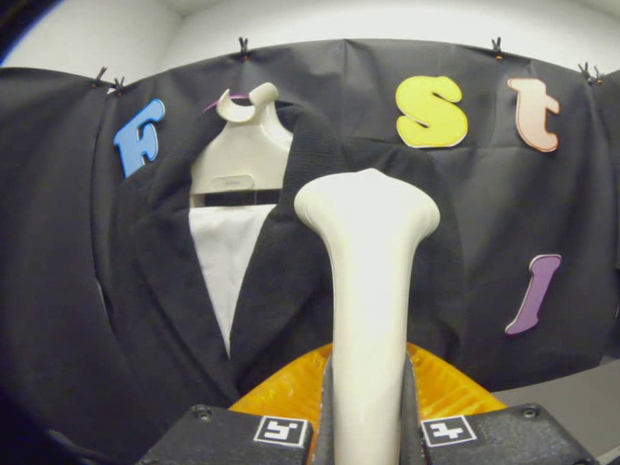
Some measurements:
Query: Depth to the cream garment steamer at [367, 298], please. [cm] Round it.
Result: 11 cm
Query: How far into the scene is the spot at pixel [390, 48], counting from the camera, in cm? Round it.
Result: 64 cm
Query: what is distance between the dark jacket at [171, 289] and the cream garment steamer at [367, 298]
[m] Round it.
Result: 0.20 m
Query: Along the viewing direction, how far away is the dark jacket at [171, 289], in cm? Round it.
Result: 24 cm
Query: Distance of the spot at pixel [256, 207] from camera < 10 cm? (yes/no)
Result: no
